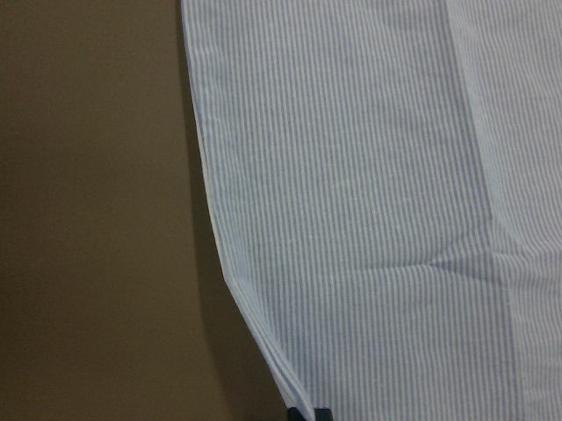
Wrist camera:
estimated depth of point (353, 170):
19 centimeters
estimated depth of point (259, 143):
19 centimeters
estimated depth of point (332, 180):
19 centimeters
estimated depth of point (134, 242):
18 centimeters
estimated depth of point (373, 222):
19 centimeters
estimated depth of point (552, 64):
21 centimeters
